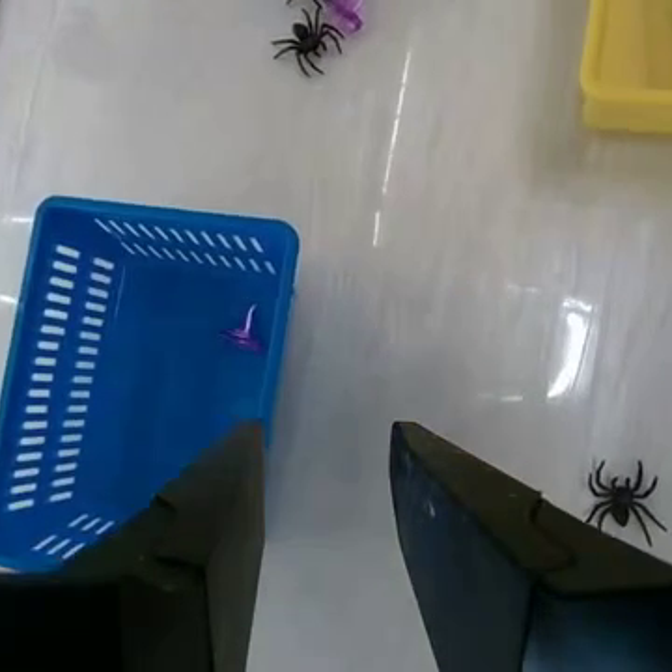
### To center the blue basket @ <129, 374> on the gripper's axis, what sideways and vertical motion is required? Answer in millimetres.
left: 81 mm, then down: 60 mm

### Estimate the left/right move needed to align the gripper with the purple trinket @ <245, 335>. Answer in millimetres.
left: 24 mm

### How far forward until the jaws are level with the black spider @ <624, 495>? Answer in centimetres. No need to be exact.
roughly 11 cm

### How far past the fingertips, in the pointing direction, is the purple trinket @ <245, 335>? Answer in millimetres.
roughly 167 mm

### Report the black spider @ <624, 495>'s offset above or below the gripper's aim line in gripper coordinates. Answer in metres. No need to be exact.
down: 0.08 m

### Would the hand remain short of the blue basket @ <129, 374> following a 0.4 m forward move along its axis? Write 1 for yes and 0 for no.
0

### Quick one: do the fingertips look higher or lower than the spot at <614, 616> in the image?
higher

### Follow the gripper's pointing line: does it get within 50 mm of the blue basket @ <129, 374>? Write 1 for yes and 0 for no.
0

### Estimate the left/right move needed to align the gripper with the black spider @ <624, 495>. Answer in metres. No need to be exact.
right: 0.13 m

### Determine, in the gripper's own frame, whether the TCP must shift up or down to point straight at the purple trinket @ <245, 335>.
down

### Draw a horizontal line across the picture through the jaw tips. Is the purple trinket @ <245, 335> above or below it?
above

